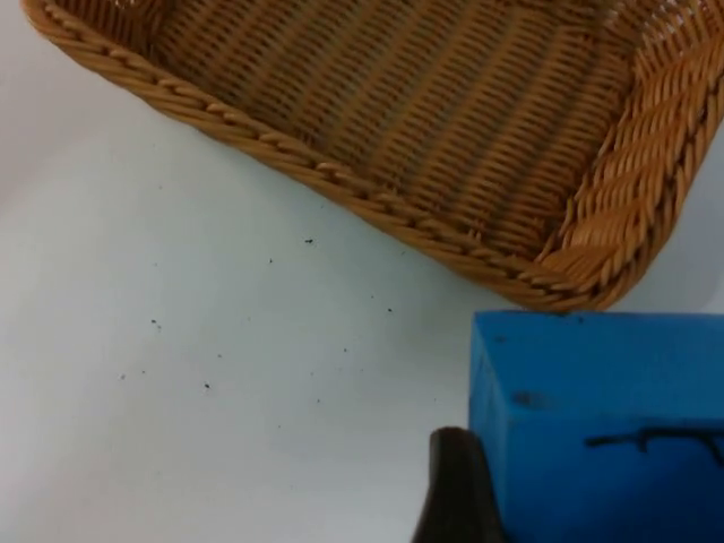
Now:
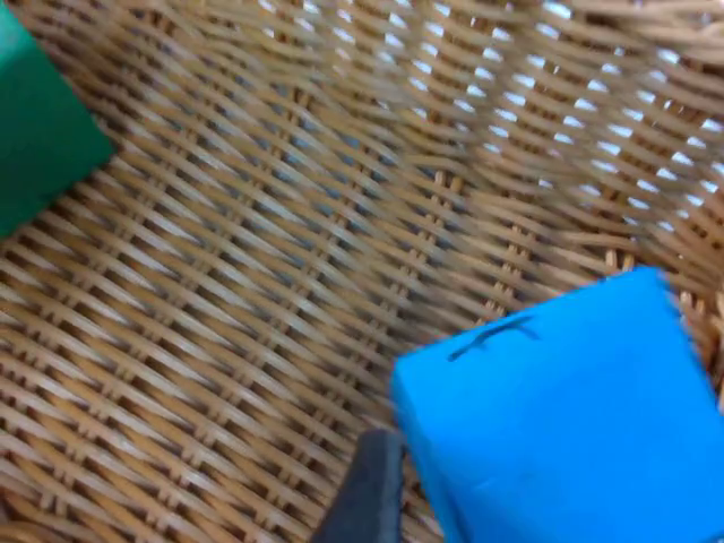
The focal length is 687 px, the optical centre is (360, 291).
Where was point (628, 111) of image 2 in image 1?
out of view
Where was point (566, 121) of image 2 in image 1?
out of view
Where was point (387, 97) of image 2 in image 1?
out of view
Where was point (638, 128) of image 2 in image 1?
out of view
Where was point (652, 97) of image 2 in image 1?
out of view
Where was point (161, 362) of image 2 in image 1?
[352, 78]
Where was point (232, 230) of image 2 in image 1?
[385, 18]
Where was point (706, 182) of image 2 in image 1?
out of view
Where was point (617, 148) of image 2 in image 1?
out of view
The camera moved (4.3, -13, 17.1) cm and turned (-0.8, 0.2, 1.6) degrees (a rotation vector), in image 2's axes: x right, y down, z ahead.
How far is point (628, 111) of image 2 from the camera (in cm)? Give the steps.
In image 1: out of view, so can't triangulate
Depth by eye: about 15.9 cm
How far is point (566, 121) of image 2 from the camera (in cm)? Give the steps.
In image 1: out of view, so can't triangulate
Depth by eye: about 16.8 cm
